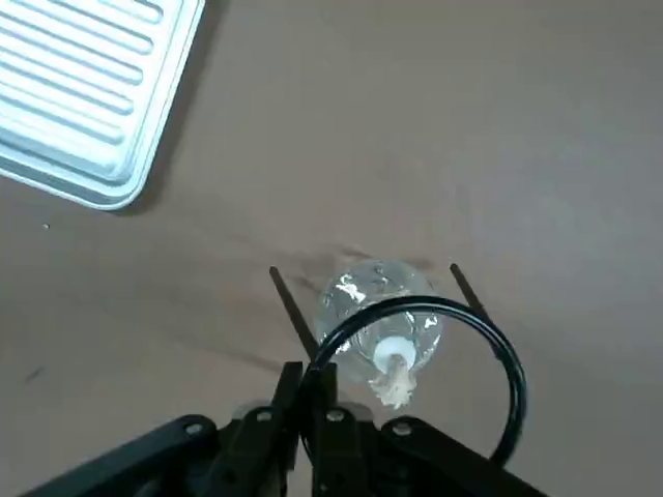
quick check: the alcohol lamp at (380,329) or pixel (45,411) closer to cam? That's the alcohol lamp at (380,329).
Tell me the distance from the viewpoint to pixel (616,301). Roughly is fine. 29 centimeters.
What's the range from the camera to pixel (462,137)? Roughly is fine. 27 centimeters from the camera.
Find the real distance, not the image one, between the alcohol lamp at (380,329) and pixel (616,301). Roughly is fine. The distance is about 20 centimeters.
